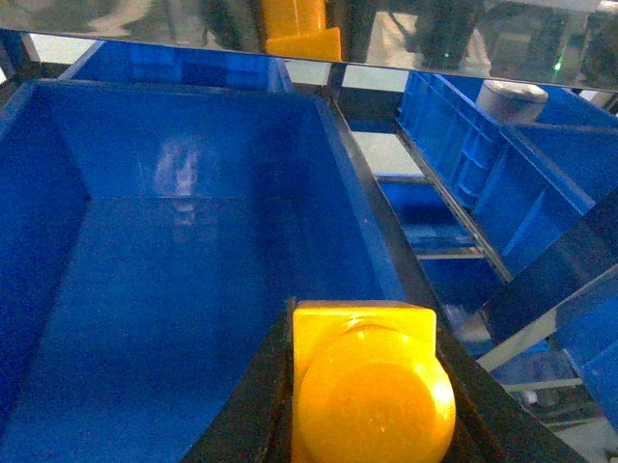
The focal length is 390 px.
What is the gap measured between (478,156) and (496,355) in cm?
41.6

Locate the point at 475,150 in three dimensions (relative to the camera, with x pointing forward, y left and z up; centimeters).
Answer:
(67.0, -26.7, 15.4)

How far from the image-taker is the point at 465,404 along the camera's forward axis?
0.067m

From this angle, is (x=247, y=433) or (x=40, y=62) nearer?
(x=247, y=433)

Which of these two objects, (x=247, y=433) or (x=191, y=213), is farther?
(x=191, y=213)

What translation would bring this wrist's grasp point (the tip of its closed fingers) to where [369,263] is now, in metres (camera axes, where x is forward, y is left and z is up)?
(0.227, -0.032, 0.003)

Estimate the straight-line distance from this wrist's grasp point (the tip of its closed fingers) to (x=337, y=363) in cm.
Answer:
3.2

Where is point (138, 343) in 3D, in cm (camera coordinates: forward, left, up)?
(41.8, 19.6, -11.3)

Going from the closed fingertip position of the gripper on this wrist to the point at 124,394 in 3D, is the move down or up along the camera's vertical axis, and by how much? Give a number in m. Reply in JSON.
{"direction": "down", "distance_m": 0.129}

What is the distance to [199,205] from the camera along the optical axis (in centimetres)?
58.6

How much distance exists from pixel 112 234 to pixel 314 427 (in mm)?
535

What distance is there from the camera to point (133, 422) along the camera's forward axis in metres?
0.359

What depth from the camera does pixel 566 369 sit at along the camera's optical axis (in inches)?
19.27

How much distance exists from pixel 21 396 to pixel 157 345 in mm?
123

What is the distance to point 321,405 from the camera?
0.067 m

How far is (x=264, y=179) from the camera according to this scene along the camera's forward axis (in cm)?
60.2

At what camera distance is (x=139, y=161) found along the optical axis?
1.792 ft

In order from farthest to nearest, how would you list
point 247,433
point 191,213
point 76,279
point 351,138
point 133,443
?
point 351,138, point 191,213, point 76,279, point 133,443, point 247,433

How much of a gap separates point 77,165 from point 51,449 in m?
0.356

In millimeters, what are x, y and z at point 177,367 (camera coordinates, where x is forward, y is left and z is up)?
(405, 150, -134)

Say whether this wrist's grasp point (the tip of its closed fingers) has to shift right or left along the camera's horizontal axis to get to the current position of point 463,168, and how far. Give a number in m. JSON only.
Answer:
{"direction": "right", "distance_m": 0.254}

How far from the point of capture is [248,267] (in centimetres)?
51.4

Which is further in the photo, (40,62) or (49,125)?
(40,62)

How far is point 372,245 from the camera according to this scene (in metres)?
0.340

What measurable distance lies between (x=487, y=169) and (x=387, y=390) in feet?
2.199

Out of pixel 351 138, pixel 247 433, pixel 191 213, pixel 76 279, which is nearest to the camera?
pixel 247 433

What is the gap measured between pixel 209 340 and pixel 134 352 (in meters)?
0.077
